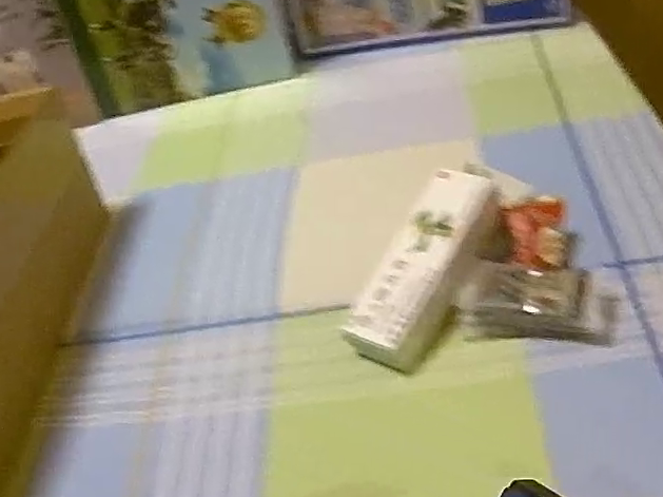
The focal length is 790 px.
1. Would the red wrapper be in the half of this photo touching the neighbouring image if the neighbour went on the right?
yes
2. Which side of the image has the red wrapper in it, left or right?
right
